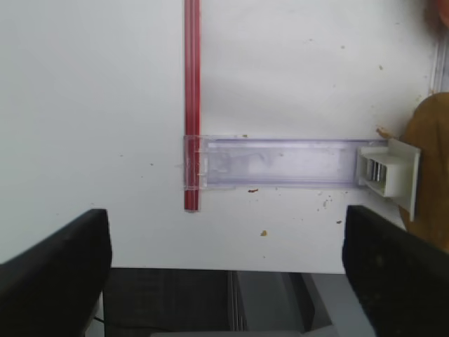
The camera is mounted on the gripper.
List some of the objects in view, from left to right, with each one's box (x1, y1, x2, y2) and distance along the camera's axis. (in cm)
1. red strip: [185, 0, 201, 211], 22.7 cm
2. clear plastic channel: [185, 136, 386, 190], 24.5 cm
3. white plastic block: [356, 139, 420, 221], 19.9 cm

